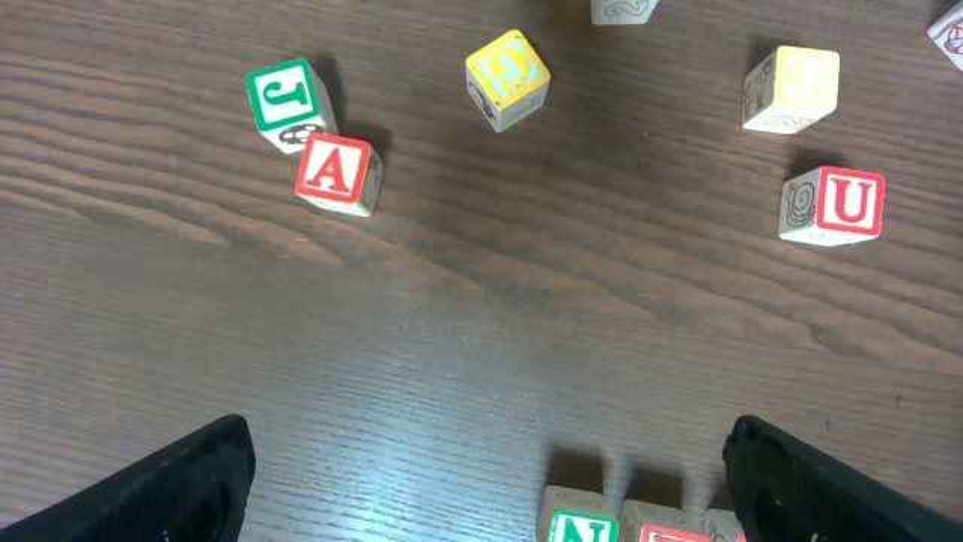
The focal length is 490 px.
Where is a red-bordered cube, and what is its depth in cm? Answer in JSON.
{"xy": [342, 170], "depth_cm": 22.3}
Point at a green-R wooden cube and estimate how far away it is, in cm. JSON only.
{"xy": [286, 88], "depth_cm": 22.6}
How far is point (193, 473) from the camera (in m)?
0.078
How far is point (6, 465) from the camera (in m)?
0.243
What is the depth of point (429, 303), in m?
0.249
